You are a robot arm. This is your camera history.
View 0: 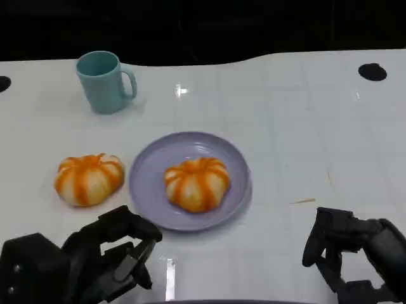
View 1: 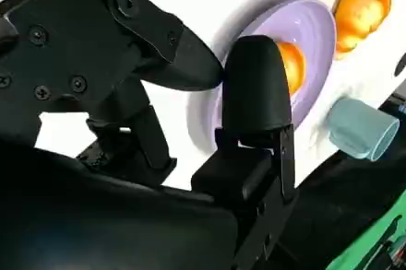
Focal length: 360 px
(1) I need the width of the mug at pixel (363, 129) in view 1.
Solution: 4.5 inches
